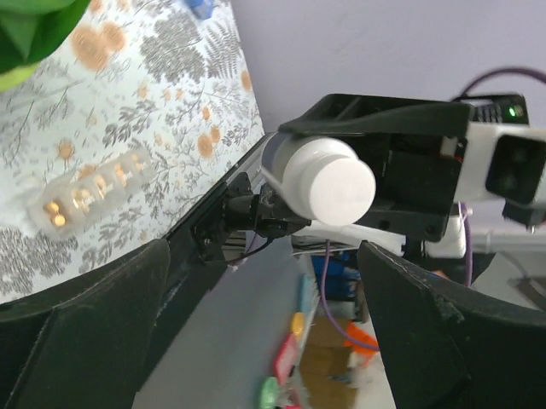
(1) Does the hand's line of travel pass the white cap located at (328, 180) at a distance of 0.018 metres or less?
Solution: No
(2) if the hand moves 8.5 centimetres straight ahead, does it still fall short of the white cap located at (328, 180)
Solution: No
